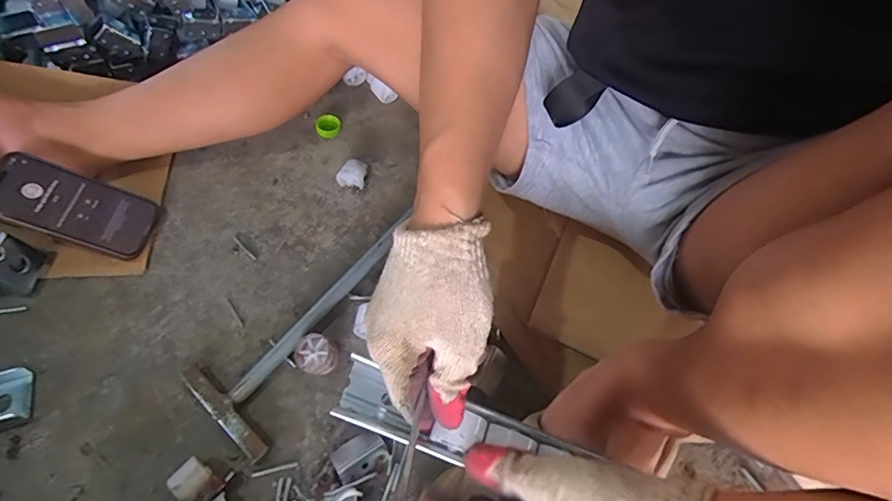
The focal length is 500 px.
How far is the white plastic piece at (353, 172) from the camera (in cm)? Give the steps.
Opposite edges: (335, 175), (367, 174)
Real size ≈ 3.7 cm
Apparent size = √((367 − 335)² + (175 − 174)²) = 32 px
Depth = focal length × real size ÷ apparent size = 500 × 3.7 ÷ 32 = 57.8 cm
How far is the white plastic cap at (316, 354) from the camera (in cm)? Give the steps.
Opposite edges: (293, 354), (339, 354)
Real size ≈ 4.2 cm
Apparent size = 339 − 293 = 46 px
Depth = focal length × real size ÷ apparent size = 500 × 4.2 ÷ 46 = 45.7 cm
